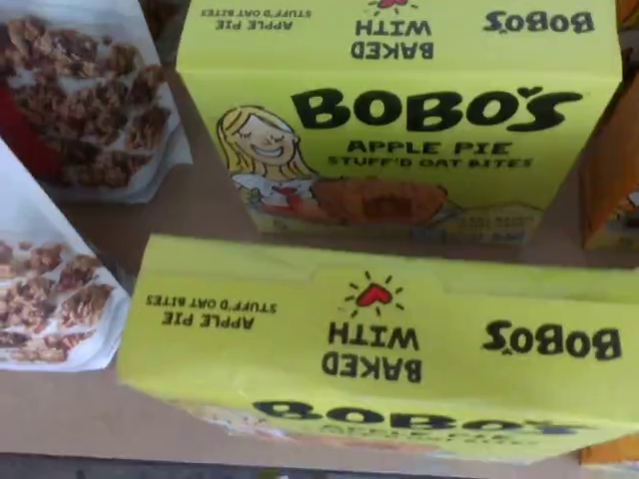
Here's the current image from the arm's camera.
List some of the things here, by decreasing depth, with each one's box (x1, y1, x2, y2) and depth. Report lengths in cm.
1. orange box: [581, 76, 639, 248]; 30.2 cm
2. white granola bag: [0, 0, 192, 203]; 28.2 cm
3. white granola bag: [0, 141, 130, 371]; 28.1 cm
4. orange box: [580, 435, 639, 464]; 24.2 cm
5. yellow-green snack box: [178, 0, 621, 243]; 23.0 cm
6. yellow-green snack box: [118, 236, 639, 462]; 17.3 cm

